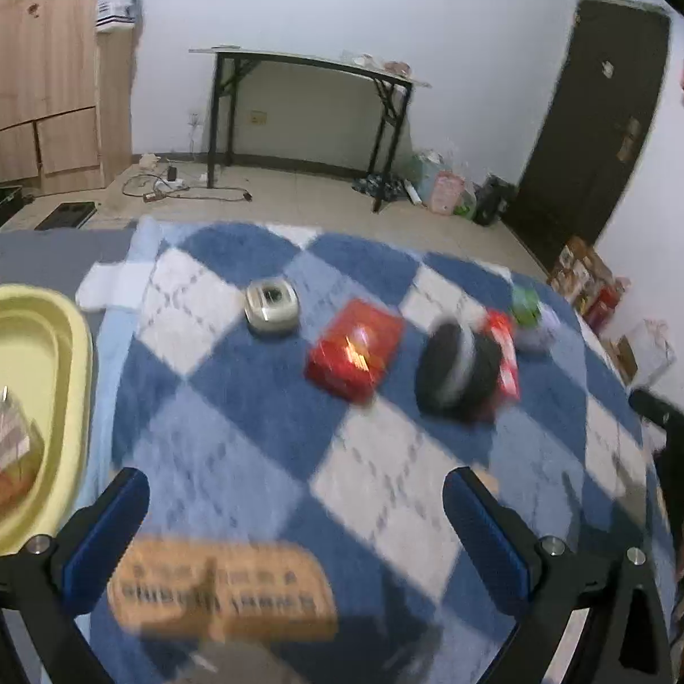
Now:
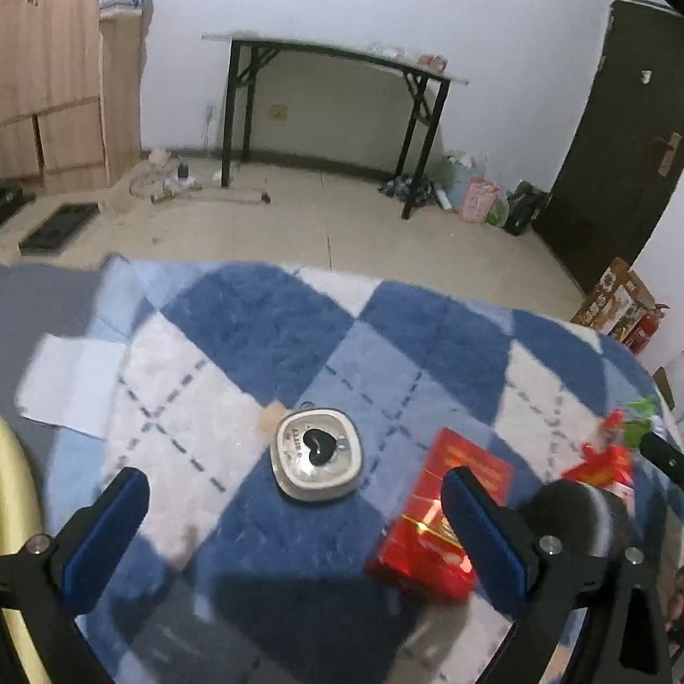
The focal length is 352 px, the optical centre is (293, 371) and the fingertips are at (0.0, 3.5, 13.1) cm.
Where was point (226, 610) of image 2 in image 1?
[213, 401]
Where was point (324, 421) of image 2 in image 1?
[274, 285]
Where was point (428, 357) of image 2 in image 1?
[351, 269]
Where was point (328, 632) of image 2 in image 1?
[281, 417]
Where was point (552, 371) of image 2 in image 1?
[455, 284]
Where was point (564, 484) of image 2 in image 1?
[442, 328]
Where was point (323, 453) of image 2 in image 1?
[273, 298]
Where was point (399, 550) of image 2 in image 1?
[322, 354]
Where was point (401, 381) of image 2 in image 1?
[330, 280]
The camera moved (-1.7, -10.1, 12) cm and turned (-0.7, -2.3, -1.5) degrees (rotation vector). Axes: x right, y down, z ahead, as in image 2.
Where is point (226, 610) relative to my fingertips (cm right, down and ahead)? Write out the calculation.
Same point in image 1: (213, 401)
Lens distortion: too large to triangulate
Depth ≈ 14.2 cm
Right of the camera ≈ -3.3 cm
Down from the camera ≈ 11.8 cm
From the fingertips = (right, down, depth) - fingertips = (-3.3, 11.8, 14.2) - (0.0, 3.5, 13.1) = (-3.3, 8.3, 1.1) cm
Is that point where the fingertips would close? no
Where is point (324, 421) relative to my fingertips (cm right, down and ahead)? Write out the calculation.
Same point in image 1: (274, 285)
Lens distortion: small
Without the rotation = (274, 285) rotated by (0.7, 2.3, 1.5) degrees = (290, 280)
Disparity in y = 280 - 421 = -141 px
Pixels from centre = 280 - 371 = -91 px
Depth = (focal length · move down - pixels from centre · move ahead) / disparity = (352 · (-10.1) - (-91) · 12) / (-141) = (-3555.2 - (-1092)) / (-141) = -2463.2 / (-141) = 17.5 cm
Right of the camera = (x - centre x) · depth / focal length = (324 - 293) · 17.5 / 352 = 1.5 cm
Down from the camera = (y - centre y) · depth / focal length = (421 - 371) · 17.5 / 352 = 2.5 cm
From the fingertips = (right, down, depth) - fingertips = (1.5, 2.5, 17.5) - (0.0, 3.5, 13.1) = (1.5, -1.0, 4.4) cm
Is that point where the fingertips would close? no
